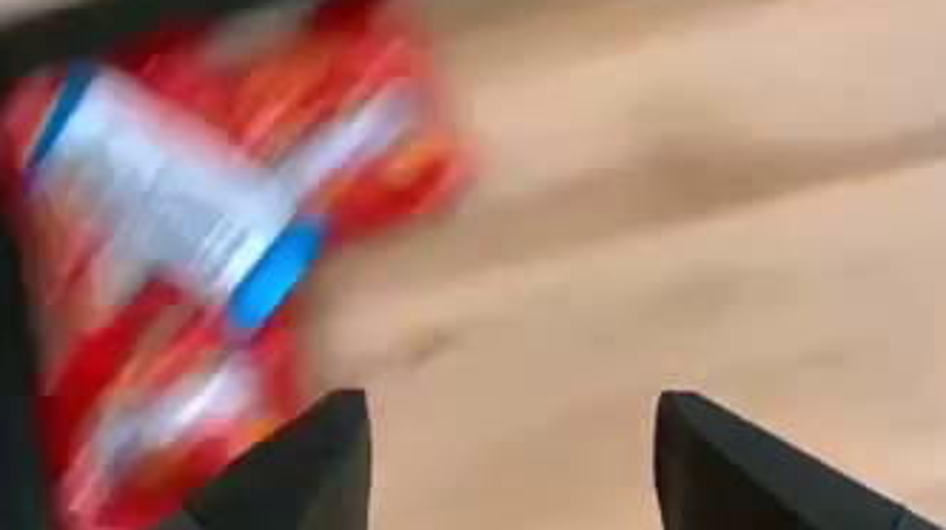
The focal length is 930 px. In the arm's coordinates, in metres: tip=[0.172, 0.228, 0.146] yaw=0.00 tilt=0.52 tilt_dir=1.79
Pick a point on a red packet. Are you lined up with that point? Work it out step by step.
Red packet: pixel (178, 391)
Spot straight below the gripper: (543, 429)
Offset right in the image ≈ -0.104 m
Offset up in the image ≈ 0.011 m
Image right, in the arm's axes = (cos(yaw), sin(yaw)) = (cos(0.00), sin(0.00)) = (1.000, 0.000)
Image up, in the arm's axes = (-sin(yaw), cos(yaw)) = (0.000, 1.000)
Move = offset right × image right + offset up × image up = -0.104 × (1.000, 0.000) + 0.011 × (0.000, 1.000) = (-0.104, 0.011) m
Target = tip + move = (0.172, 0.228) + (-0.104, 0.011) = (0.068, 0.239) m
Distance to move = √((-0.104)² + 0.011²) = 0.105 m
Lined up (within 0.02 m)? 0.105 ≥ 0.02, so no
